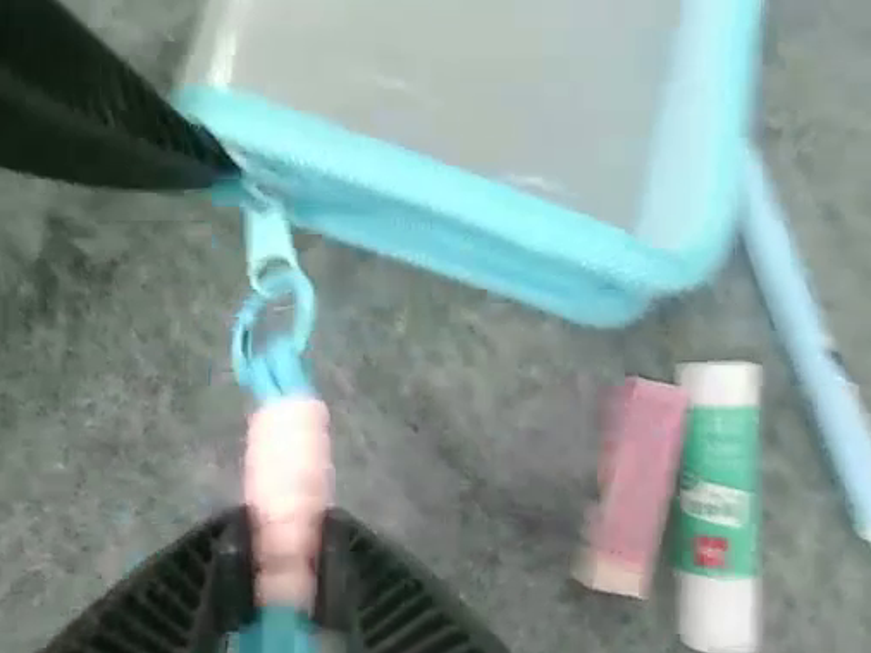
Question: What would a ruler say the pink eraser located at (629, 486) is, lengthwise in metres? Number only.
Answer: 0.058

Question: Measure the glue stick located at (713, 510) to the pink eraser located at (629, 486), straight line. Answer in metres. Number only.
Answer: 0.025

